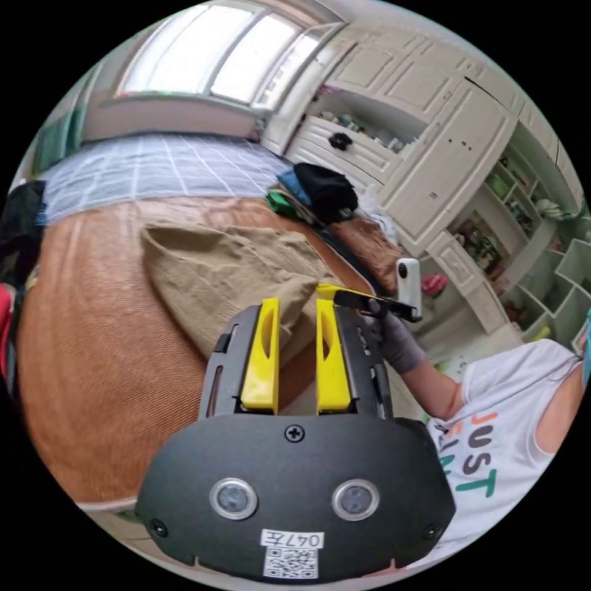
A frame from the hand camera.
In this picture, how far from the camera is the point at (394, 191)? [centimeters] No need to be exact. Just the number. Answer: 171
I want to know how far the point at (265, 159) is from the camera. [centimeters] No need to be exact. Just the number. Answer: 223
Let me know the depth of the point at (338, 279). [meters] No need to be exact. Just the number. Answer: 0.89
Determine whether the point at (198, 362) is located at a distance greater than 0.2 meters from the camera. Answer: yes
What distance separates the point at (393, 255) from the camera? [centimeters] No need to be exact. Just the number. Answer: 118
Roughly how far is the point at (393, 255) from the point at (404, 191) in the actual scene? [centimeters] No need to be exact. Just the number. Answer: 124
